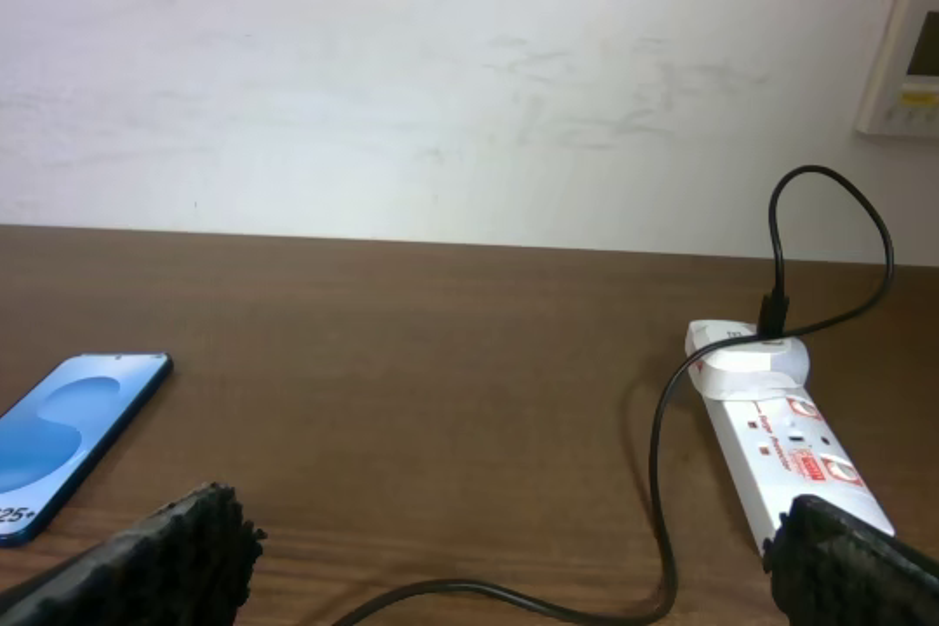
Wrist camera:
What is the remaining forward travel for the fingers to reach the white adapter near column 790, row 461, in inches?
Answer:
Around 7.0 in.
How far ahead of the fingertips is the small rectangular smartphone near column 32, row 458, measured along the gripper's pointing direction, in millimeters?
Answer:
Around 179 mm.
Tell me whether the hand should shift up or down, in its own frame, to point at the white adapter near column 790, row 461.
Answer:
Down.
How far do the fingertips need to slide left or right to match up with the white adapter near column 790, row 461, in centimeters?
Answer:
15.1 cm to the right.
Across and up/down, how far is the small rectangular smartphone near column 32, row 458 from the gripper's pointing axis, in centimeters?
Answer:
27.6 cm to the left, then 13.6 cm down.
